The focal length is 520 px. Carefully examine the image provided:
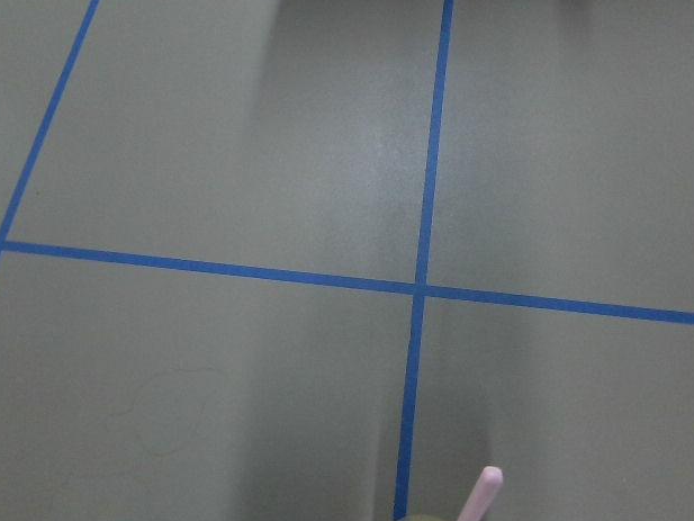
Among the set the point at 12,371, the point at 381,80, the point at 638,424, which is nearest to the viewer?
the point at 638,424

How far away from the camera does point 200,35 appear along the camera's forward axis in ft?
1.858

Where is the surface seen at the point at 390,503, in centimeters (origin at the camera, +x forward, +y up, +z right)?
(39.6, -18.5, 3.3)

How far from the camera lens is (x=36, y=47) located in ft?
1.901

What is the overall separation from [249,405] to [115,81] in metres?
0.373

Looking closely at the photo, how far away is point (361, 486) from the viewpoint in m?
0.402

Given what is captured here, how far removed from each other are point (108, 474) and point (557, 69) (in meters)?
0.550

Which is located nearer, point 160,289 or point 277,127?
point 160,289

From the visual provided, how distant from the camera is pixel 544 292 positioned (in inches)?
17.39

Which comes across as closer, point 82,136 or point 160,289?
point 160,289

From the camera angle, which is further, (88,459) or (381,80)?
(381,80)

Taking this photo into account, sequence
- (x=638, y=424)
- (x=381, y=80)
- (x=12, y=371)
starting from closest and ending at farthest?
1. (x=638, y=424)
2. (x=12, y=371)
3. (x=381, y=80)

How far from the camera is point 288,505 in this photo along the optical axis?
0.402 m

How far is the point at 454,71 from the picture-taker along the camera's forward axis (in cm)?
52.5

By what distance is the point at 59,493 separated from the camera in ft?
1.372

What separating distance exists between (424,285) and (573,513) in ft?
0.675

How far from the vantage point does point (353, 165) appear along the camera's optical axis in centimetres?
49.7

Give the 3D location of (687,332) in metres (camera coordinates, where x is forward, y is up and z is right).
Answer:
(0.421, -0.059, 0.278)

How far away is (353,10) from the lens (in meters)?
0.561

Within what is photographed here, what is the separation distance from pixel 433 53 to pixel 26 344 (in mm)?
477

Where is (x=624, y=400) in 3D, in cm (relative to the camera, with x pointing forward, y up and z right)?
(40.8, -11.0, 21.9)

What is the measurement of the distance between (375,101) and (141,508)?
416 mm

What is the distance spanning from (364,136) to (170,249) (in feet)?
0.700
